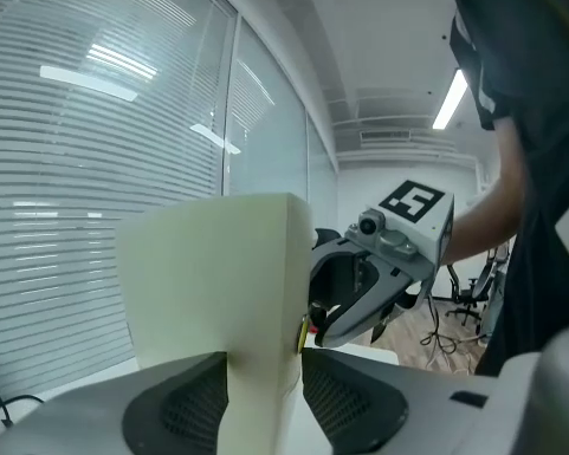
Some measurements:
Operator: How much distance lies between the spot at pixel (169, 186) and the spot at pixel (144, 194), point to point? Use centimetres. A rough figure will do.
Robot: Between the spot at pixel (169, 186) and the spot at pixel (144, 194), the distance is 8 cm.
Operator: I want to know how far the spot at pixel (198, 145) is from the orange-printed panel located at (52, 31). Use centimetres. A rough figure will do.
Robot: No orange-printed panel in view, so I can't say.
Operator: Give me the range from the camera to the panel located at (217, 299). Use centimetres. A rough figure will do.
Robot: The panel located at (217, 299) sits 8 cm from the camera.
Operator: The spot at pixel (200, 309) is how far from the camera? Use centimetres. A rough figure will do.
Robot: From the lens, the spot at pixel (200, 309) is about 8 cm away.
